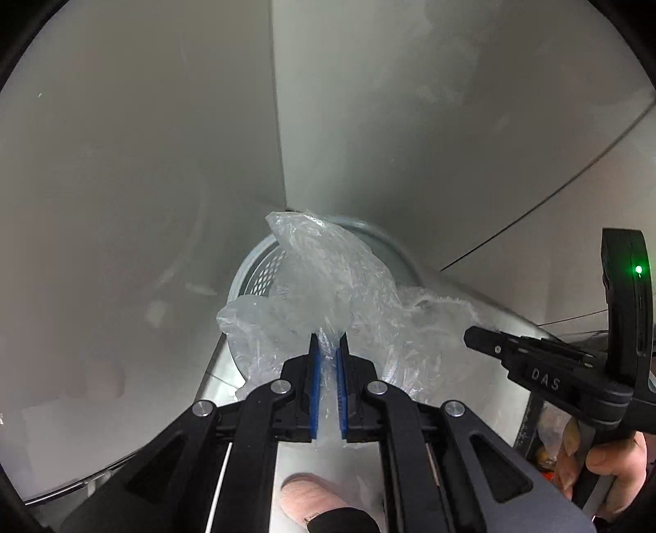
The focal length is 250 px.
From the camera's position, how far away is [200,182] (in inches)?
8.08

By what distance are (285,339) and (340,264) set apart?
0.05 metres

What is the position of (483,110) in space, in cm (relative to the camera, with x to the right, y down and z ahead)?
(14.7, -15.5, 16.6)

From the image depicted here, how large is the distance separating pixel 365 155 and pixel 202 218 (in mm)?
218

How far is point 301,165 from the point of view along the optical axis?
1.220 feet

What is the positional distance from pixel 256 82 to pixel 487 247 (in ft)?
1.33

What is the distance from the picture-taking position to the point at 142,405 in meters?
0.22

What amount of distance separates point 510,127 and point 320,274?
234mm

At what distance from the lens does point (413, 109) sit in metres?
0.21

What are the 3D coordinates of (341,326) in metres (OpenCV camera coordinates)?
(0.006, 0.024, 0.114)

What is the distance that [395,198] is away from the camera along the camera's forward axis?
366 millimetres

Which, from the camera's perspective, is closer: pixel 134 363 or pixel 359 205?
pixel 134 363

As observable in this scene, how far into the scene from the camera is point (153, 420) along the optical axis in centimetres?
25.8

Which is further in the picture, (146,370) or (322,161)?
(322,161)

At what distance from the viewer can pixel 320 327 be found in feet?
0.37

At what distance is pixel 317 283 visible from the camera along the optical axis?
0.391 feet

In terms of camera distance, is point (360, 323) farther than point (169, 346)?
No
